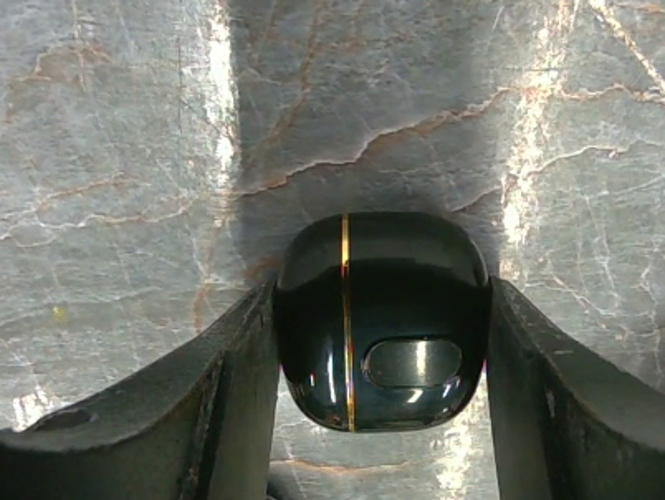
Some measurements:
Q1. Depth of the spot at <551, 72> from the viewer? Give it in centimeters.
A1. about 12.3 centimeters

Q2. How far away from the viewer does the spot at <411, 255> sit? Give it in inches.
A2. about 4.9 inches

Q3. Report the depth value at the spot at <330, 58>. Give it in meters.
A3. about 0.124 meters

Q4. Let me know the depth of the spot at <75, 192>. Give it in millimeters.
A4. about 143 millimeters

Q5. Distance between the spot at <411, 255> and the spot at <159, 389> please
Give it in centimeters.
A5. about 5.4 centimeters

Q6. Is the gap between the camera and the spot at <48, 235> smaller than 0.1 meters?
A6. no

